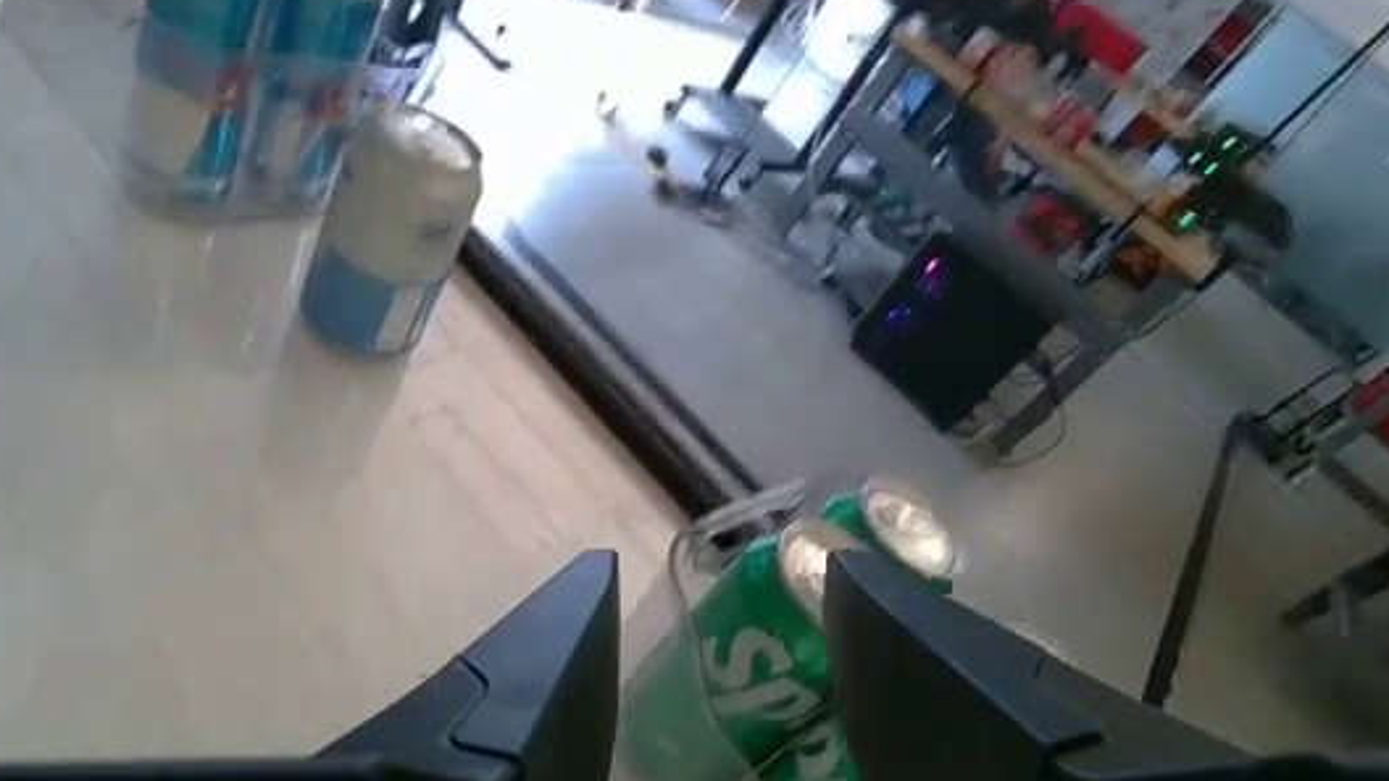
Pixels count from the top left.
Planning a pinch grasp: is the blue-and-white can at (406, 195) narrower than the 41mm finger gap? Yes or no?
no

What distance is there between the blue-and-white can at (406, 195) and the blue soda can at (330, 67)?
Roughly 129mm.

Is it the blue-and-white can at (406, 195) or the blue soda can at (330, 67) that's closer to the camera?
The blue-and-white can is nearer.

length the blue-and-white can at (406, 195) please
It comes to about 124mm.

